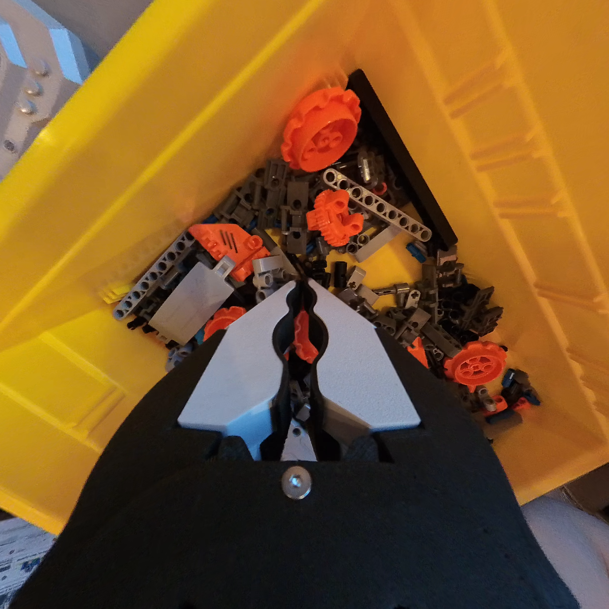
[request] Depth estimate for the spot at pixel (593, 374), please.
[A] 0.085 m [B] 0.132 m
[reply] [B]
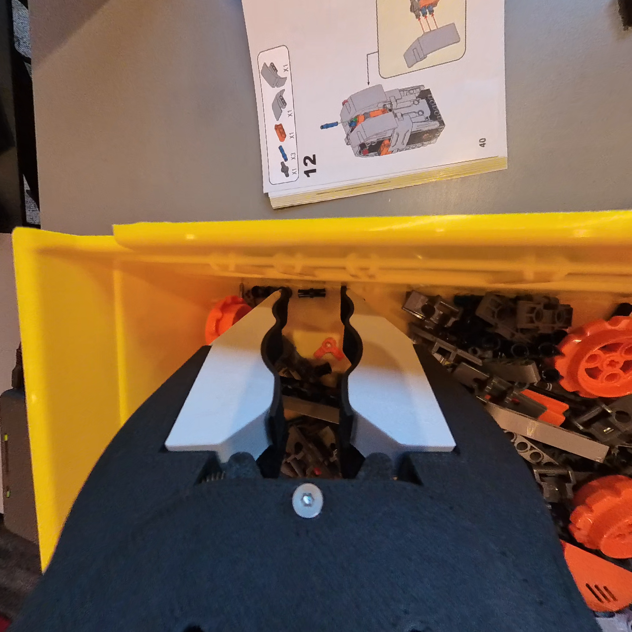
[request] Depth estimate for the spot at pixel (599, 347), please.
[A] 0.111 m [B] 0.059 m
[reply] [A]
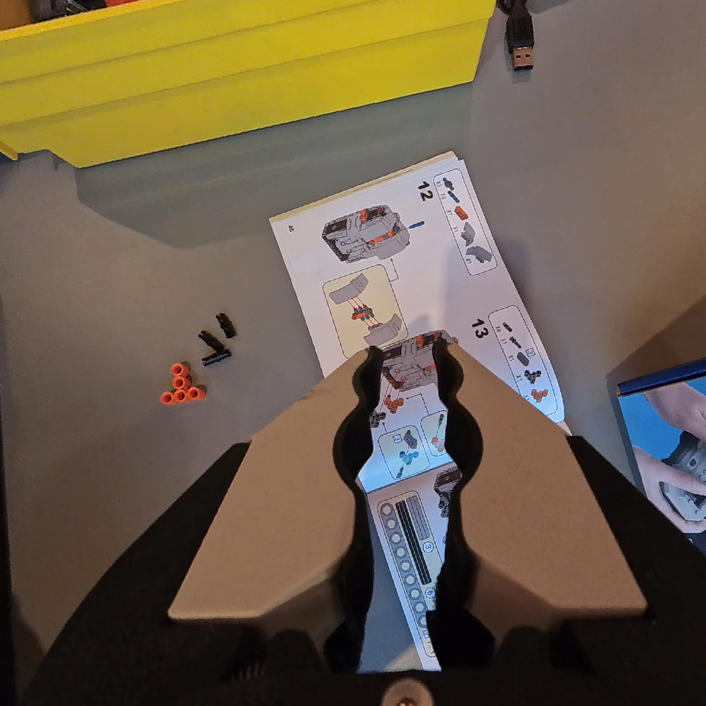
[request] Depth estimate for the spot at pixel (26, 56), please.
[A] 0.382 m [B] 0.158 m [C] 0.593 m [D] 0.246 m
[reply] [D]
